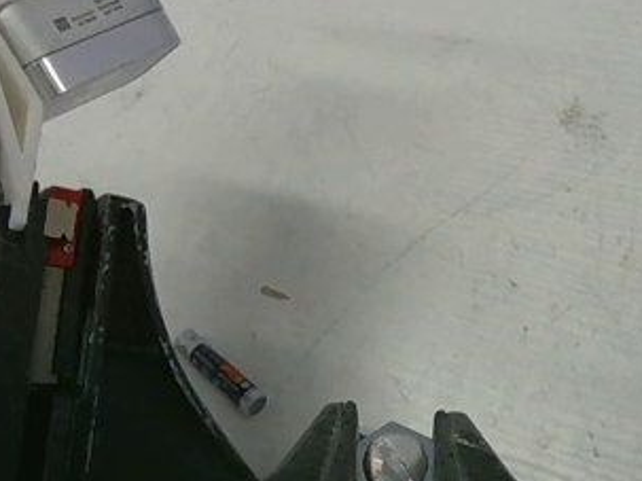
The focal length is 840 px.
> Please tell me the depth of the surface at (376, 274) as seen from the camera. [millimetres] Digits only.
304
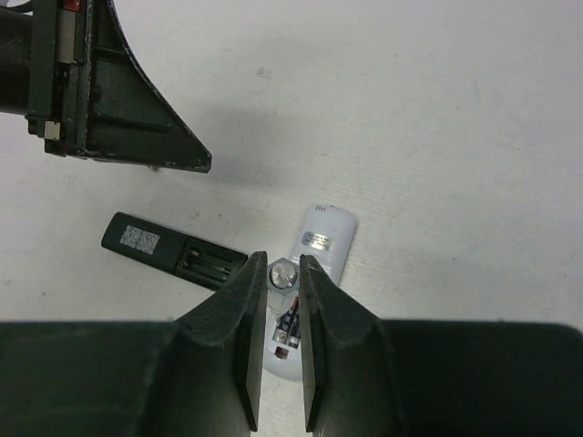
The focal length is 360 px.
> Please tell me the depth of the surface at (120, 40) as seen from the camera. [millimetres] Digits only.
203
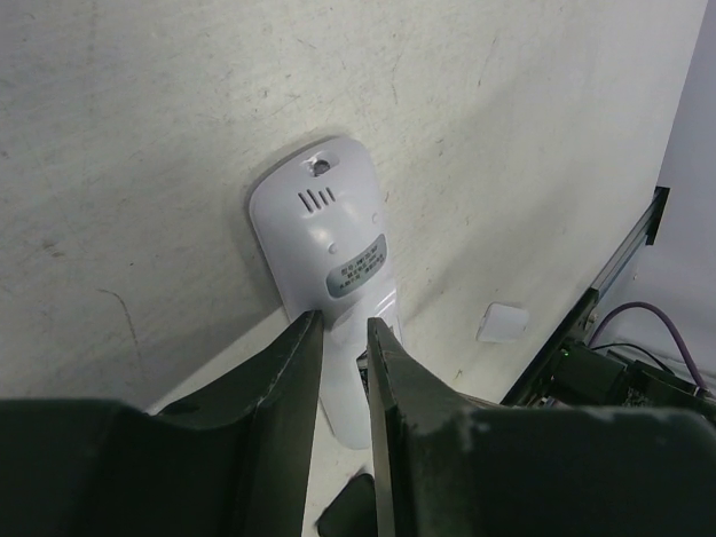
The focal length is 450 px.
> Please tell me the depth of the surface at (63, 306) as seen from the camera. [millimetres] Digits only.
106
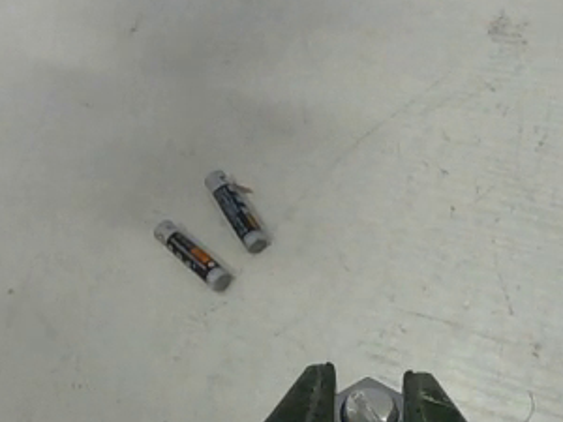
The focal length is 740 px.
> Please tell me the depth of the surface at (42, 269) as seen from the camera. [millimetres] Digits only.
360
